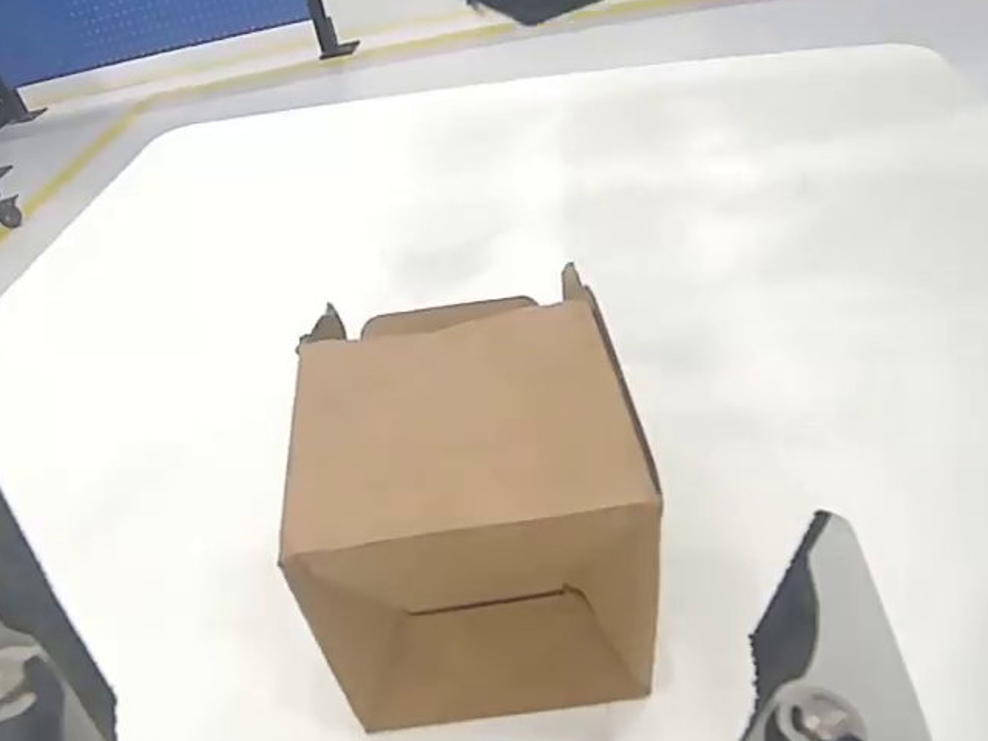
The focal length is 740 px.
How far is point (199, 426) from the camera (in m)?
0.329
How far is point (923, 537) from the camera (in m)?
0.223
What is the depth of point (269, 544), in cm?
26.9
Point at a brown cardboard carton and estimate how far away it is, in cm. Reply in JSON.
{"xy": [473, 499], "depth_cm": 15.8}
